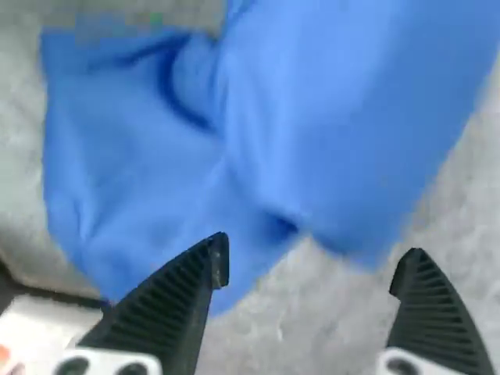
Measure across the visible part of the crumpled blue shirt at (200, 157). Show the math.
Physical size ≈ 20.9 cm
Opposite edges: (44, 157), (444, 157)
Apparent size = 444 − 44 = 400 px
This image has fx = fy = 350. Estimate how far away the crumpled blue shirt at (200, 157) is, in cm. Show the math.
Depth = focal length × physical size ÷ apparent size = 350 × 20.9 ÷ 400 = 18.3 cm
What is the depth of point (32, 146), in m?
0.183
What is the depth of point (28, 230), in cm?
20.7
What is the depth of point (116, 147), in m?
0.183
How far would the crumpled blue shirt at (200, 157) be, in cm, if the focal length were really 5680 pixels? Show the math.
Depth = focal length × physical size ÷ apparent size = 5680 × 20.9 ÷ 400 = 296.8 cm
